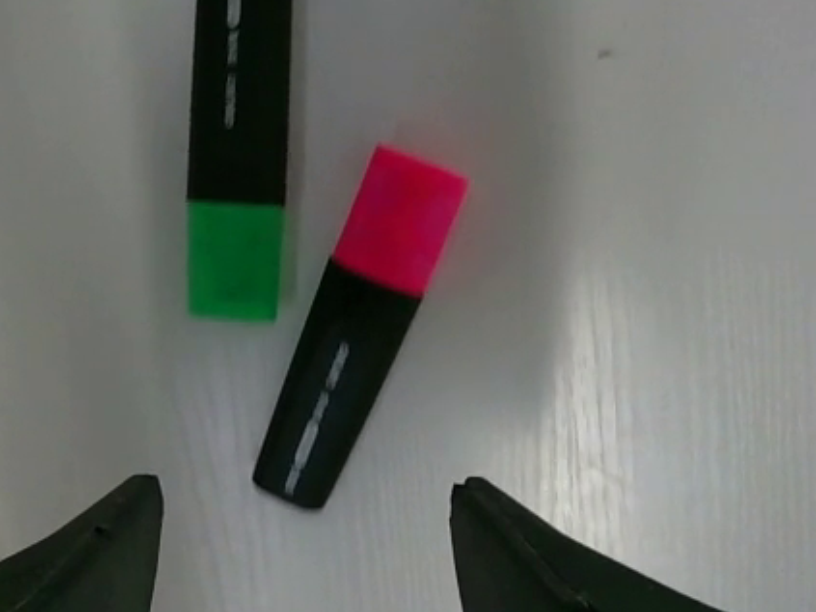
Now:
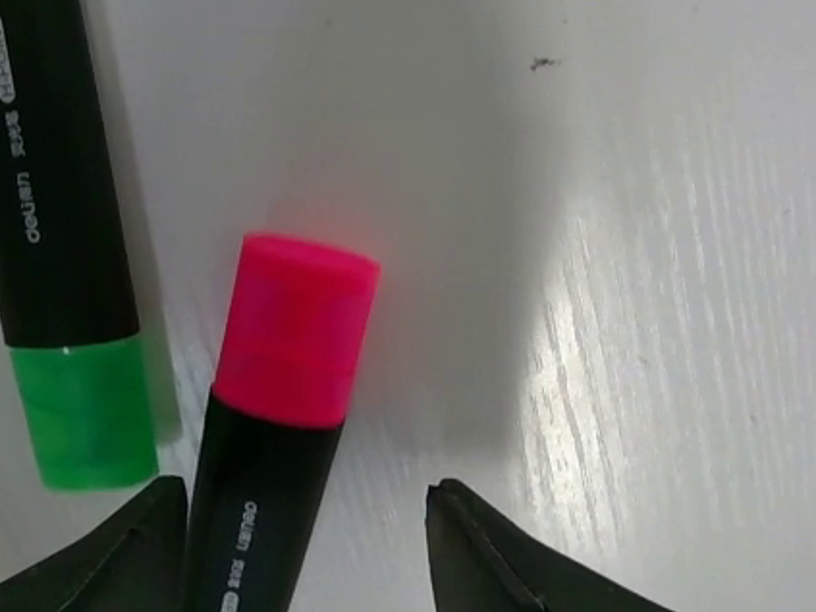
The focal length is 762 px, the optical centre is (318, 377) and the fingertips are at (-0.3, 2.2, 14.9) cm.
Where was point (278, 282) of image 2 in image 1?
[394, 180]
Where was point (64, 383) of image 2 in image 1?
[222, 233]
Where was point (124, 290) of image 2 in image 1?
[280, 173]
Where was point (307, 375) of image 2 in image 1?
[404, 251]
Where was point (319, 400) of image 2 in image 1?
[410, 271]
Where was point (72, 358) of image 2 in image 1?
[232, 215]
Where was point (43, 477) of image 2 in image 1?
[190, 306]
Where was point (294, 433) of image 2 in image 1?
[386, 294]
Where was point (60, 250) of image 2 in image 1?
[243, 135]
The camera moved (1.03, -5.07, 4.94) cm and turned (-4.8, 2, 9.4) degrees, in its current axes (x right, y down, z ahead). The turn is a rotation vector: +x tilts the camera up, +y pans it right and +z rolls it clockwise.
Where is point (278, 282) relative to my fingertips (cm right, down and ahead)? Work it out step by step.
In image 1: (394, 180)
Lens distortion: small
With the camera's turn undone = (394, 180) rotated by (4.8, -2, -9.4) degrees = (330, 103)
Parallax in y = 103 - 282 = -179 px
Pixels from centre = 103 - 377 = -274 px
Depth = (focal length * move down - pixels from centre * move ahead) / parallax = (762 * (-5.07) - (-274) * 4.94) / (-179) = (-3863.34 - (-1353.56)) / (-179) = -2509.78 / (-179) = 14.0 cm
Right of the camera = (x - centre x) * depth / focal length = (278 - 318) * 14.0 / 762 = -0.7 cm
Down from the camera = (y - centre y) * depth / focal length = (282 - 377) * 14.0 / 762 = -1.7 cm
From the fingertips = (right, down, depth) - fingertips = (-0.7, -1.7, 14.0) - (-0.3, 2.2, 14.9) = (-0.4, -3.9, -0.9) cm
Is that point where the fingertips would close? no
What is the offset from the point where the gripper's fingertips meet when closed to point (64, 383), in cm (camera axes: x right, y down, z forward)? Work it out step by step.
In image 1: (222, 233)
Lens distortion: small
With the camera's turn undone = (222, 233) rotated by (4.8, -2, -9.4) degrees = (165, 185)
Parallax in y = 185 - 383 = -198 px
Pixels from centre = 185 - 377 = -192 px
Depth = (focal length * move down - pixels from centre * move ahead) / parallax = (762 * (-5.07) - (-192) * 4.94) / (-198) = (-3863.34 - (-948.48)) / (-198) = -2914.86 / (-198) = 14.7 cm
Right of the camera = (x - centre x) * depth / focal length = (64 - 318) * 14.7 / 762 = -4.9 cm
Down from the camera = (y - centre y) * depth / focal length = (383 - 377) * 14.7 / 762 = 0.1 cm
From the fingertips = (right, down, depth) - fingertips = (-4.9, 0.1, 14.7) - (-0.3, 2.2, 14.9) = (-4.6, -2.1, -0.2) cm
Is that point where the fingertips would close? maybe
